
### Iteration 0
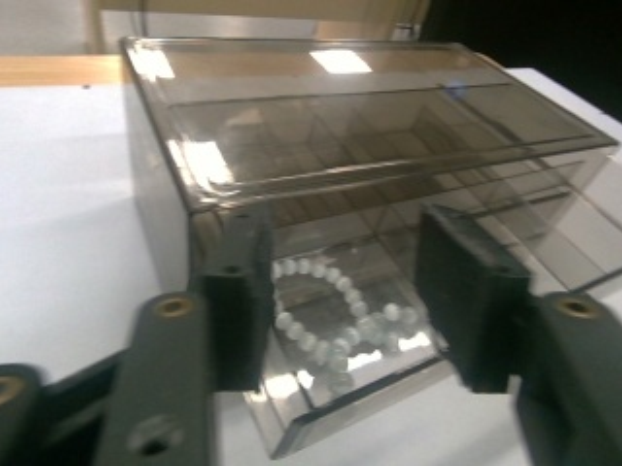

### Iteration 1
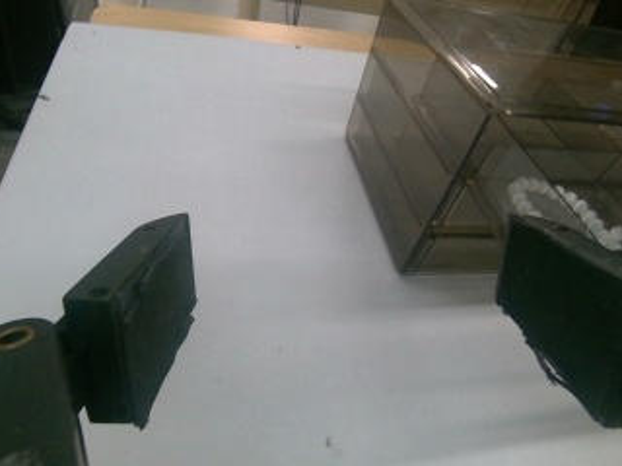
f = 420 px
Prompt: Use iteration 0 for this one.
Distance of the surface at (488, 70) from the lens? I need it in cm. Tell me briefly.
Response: The scene depth at the surface at (488, 70) is 27.0 cm.

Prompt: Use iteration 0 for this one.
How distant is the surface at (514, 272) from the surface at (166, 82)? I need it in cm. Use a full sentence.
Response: Measured point to point, the surface at (166, 82) and the surface at (514, 272) are 16.2 cm apart.

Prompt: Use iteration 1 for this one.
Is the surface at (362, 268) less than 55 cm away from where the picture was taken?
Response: Yes.

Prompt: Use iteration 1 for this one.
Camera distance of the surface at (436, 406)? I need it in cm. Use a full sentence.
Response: Looking through the camera, the surface at (436, 406) is about 18.8 cm away.

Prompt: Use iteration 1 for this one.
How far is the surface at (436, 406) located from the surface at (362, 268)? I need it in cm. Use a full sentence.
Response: The estimated distance from the surface at (362, 268) to the surface at (436, 406) is 7.9 cm.

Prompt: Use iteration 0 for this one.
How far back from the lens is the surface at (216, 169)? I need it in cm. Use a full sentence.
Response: The camera is separated from the surface at (216, 169) by 14.5 cm.

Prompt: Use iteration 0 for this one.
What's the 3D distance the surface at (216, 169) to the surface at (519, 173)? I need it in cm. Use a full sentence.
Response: The Euclidean distance from the surface at (216, 169) to the surface at (519, 173) measures 15.3 cm.

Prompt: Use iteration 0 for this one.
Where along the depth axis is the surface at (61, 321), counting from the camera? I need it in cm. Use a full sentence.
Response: In camera coordinates, the surface at (61, 321) has a depth of 20.3 cm.

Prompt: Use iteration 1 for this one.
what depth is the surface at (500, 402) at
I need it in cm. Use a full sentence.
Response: Along the camera's viewing axis, the surface at (500, 402) is 19.5 cm out.

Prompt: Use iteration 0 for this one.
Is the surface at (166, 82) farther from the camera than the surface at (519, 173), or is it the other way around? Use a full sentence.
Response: Between the surface at (166, 82) and the surface at (519, 173), the one lying at greater depth is the surface at (519, 173).

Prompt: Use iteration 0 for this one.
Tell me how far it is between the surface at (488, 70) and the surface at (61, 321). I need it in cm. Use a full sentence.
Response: The distance from the surface at (488, 70) to the surface at (61, 321) is 28.6 cm.

